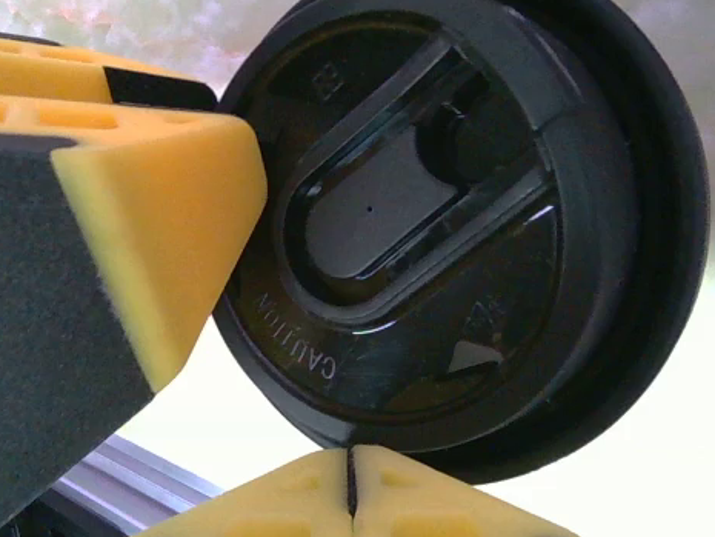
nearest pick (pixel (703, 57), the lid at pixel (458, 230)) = the lid at pixel (458, 230)
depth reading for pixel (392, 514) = 0.071 m
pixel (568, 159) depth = 0.072 m
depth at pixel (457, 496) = 0.075 m
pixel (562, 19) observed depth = 0.084 m
